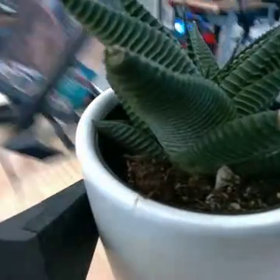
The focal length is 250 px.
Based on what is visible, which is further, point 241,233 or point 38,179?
point 38,179

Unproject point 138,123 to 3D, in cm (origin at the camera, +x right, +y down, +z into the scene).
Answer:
(0.0, -0.5, 7.9)

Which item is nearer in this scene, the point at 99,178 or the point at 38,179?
the point at 99,178

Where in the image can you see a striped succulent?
(212,101)

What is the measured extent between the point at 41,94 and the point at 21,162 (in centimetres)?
13.0

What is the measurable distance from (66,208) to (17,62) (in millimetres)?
482

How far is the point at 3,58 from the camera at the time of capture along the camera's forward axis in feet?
1.594

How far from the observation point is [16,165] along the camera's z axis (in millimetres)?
485

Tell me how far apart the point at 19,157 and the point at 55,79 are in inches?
6.32

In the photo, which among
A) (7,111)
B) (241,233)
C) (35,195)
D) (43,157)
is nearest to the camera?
(241,233)

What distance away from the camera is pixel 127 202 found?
0.058m

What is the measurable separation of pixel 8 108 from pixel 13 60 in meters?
0.190

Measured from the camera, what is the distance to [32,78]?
0.481m

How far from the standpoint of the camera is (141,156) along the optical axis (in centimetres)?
8.2

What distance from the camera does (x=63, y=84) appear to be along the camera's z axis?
0.483m

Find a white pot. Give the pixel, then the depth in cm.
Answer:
(212, 225), 5.2 cm

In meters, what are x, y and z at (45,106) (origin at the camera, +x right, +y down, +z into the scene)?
(-0.167, -0.059, 0.480)

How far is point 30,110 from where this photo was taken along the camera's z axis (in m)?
0.473

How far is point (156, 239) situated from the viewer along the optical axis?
0.059 meters
